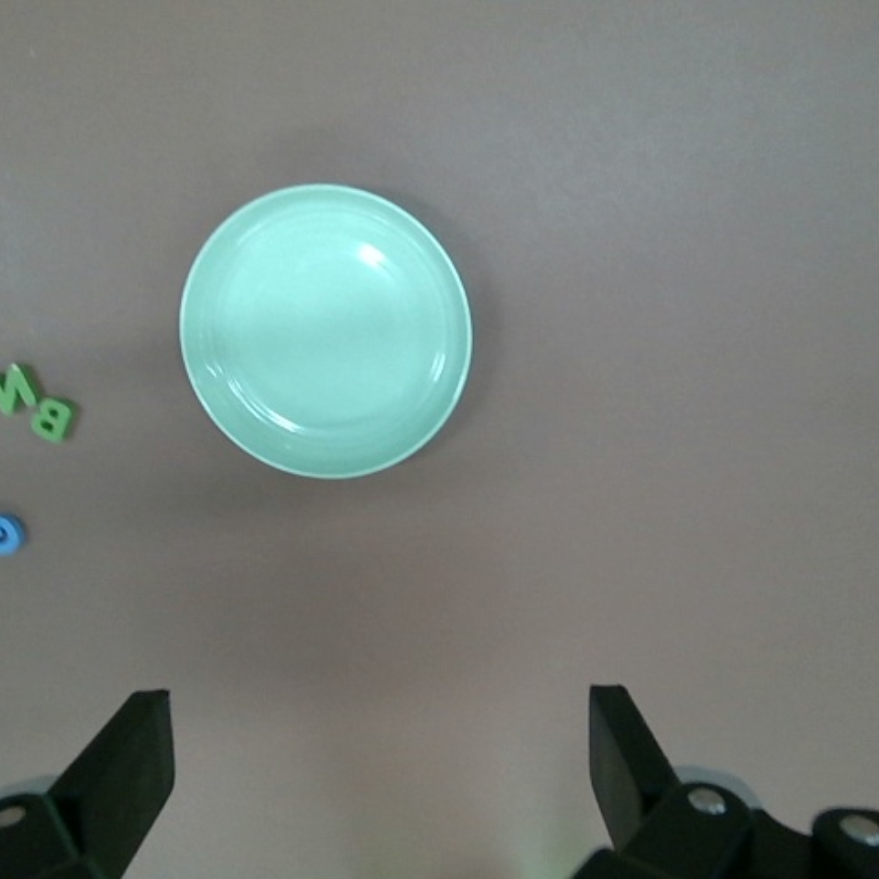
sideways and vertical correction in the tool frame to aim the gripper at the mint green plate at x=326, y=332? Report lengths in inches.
2.2 in to the left, 3.8 in up.
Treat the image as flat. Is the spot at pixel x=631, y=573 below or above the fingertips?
Above.
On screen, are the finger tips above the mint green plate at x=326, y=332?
No.
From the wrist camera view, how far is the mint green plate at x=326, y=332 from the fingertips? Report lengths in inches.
Roughly 14.4 in.
